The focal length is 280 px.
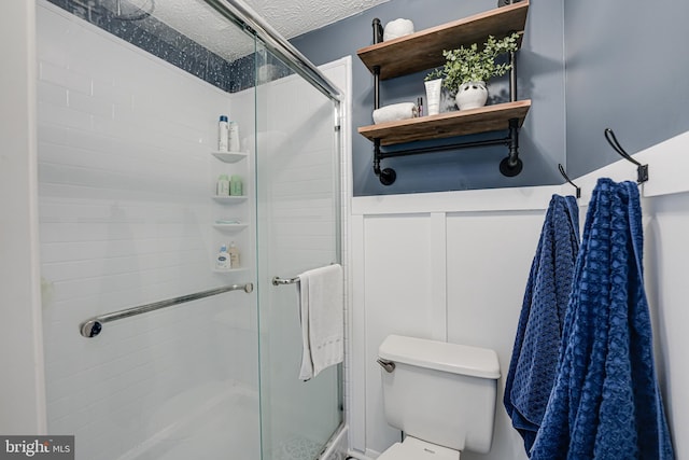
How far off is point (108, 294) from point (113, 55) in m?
0.89

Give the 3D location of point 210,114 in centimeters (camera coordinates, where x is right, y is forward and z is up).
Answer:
(-63, 131, 54)

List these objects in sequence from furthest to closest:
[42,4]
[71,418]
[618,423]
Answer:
[71,418] → [42,4] → [618,423]

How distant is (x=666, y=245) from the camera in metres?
0.43

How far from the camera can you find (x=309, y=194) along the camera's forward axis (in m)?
1.31

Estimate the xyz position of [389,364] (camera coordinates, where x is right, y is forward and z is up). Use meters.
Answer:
(0.18, 1.12, -0.54)

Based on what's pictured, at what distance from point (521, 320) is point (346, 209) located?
86 centimetres

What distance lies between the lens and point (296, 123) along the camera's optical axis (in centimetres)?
127

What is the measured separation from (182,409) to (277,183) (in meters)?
1.14

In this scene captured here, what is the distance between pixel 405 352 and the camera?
43.6 inches

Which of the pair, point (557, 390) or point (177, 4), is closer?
point (557, 390)

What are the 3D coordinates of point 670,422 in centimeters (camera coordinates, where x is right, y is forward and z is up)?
(50, 43, -30)

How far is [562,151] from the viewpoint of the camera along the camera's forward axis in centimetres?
106

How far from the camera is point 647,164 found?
454mm

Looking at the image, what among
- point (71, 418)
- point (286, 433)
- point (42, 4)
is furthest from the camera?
point (286, 433)

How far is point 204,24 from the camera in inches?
40.6

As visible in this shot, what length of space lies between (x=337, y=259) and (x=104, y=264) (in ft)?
3.13

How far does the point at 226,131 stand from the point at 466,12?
117 centimetres

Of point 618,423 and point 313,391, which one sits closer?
point 618,423

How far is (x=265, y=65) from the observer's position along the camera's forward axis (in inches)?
43.6

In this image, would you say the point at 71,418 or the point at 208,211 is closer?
the point at 71,418

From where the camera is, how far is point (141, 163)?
1160 millimetres

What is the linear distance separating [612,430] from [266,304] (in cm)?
104
